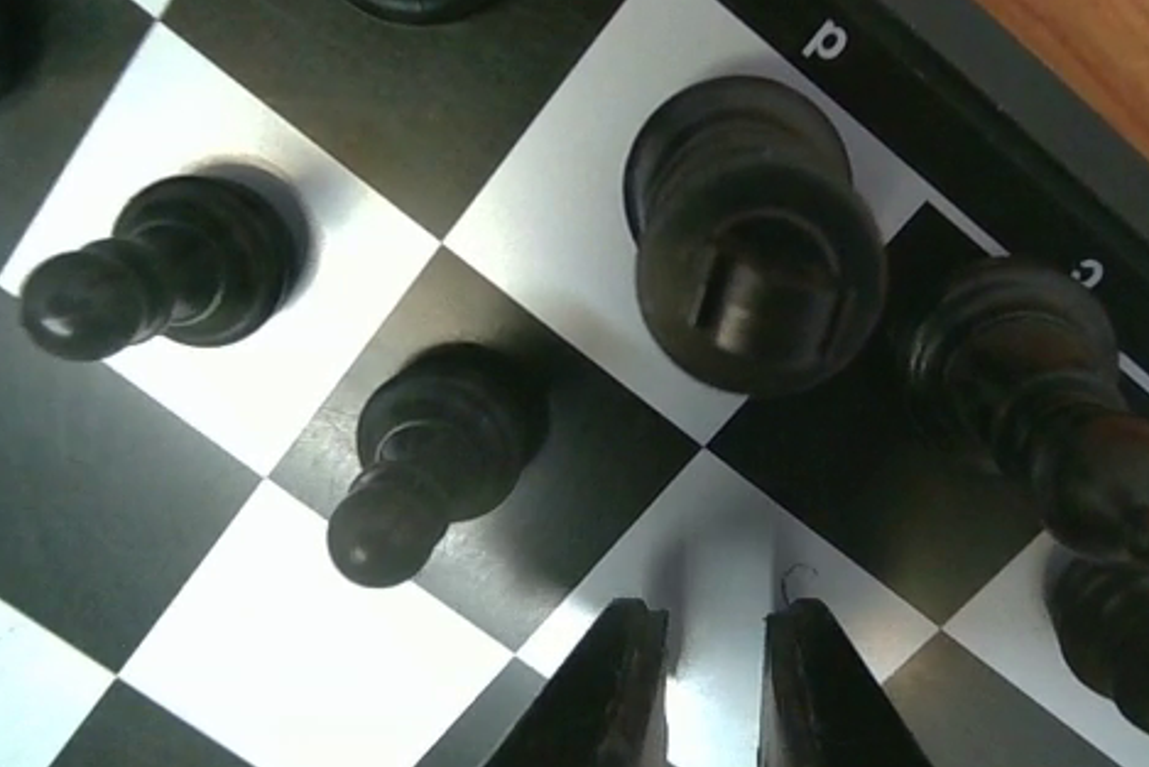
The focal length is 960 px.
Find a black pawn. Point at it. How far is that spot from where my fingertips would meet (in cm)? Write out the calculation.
Where the fingertips would meet: at (722, 652), depth ~ 9.5 cm
Black pawn: at (452, 434), depth ~ 8.4 cm
Ahead = object depth - fingertip depth = 8.4 - 9.5 = -1.1 cm
Right of the fingertips ~ -2.4 cm
Down from the fingertips ~ -2.3 cm
Distance = sqrt(ahead**2 + right**2 + down**2) = sqrt((-1.1)**2 + (-2.4)**2 + (-2.3)**2) = 3.5 cm
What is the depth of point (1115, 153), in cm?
8.5
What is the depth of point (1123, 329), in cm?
8.9
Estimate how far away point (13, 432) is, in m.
0.096
